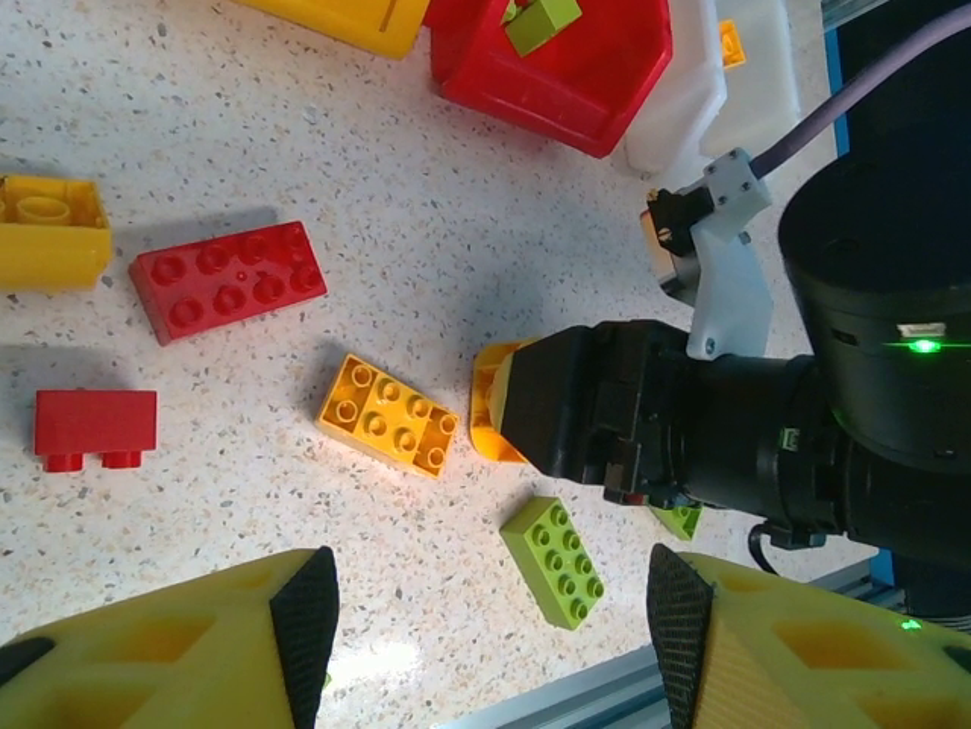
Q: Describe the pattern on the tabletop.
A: Small, scattered dark and brownish speckles
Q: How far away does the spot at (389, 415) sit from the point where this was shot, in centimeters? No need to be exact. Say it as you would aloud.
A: twenty-six centimetres
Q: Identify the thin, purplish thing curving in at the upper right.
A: It is a cable running to the robot arm.
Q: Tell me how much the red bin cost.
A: The photo doesn't show what the red bin cost, so I can't tell.
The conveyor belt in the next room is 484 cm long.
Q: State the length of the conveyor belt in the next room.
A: The conveyor belt in the next room is 484 cm long.
